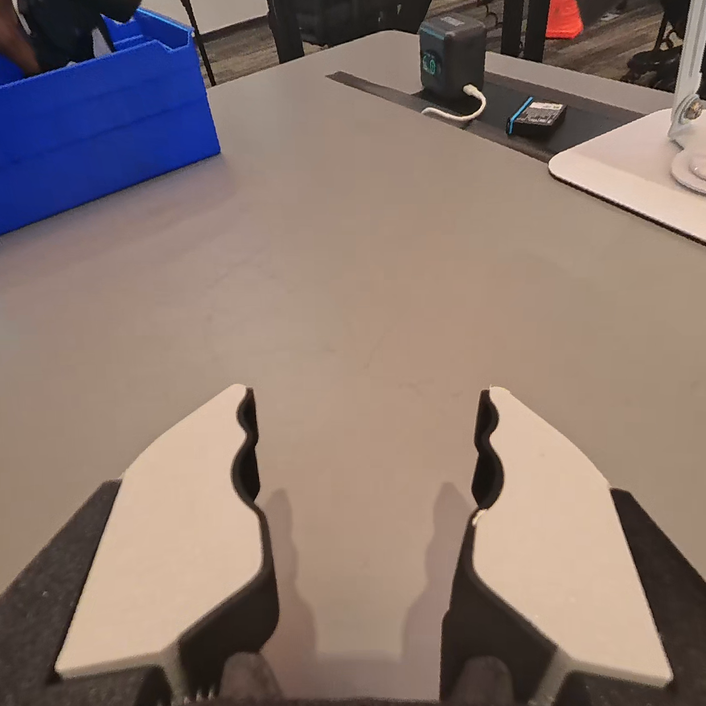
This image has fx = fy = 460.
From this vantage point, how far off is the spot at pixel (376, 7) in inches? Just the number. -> 92.1
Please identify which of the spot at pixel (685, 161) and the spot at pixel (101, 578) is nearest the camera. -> spot at pixel (101, 578)
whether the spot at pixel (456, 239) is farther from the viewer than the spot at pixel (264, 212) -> no
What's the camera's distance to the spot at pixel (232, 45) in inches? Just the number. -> 176.2
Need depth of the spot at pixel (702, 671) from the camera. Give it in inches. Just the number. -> 2.1
